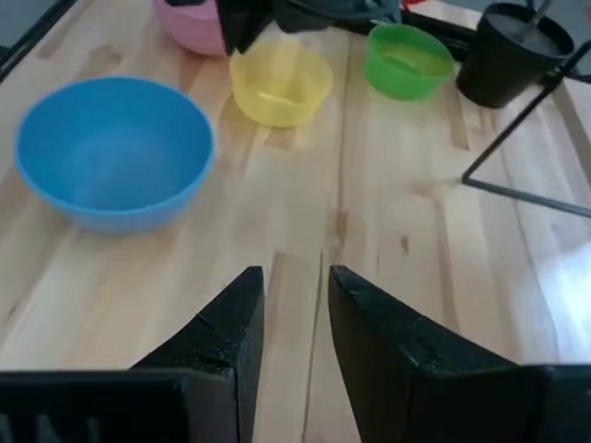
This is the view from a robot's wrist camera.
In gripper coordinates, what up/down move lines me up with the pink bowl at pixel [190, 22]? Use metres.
Up 0.110 metres
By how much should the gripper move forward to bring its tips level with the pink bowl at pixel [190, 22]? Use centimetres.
39.8 centimetres
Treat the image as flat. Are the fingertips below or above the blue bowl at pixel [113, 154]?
Below
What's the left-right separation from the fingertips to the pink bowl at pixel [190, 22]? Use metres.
Left 0.096 metres
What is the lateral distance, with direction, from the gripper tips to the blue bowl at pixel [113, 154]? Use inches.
Left 6.1 inches
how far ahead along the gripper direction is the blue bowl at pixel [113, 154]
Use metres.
0.283 metres
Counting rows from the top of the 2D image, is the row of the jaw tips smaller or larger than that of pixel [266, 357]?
Smaller
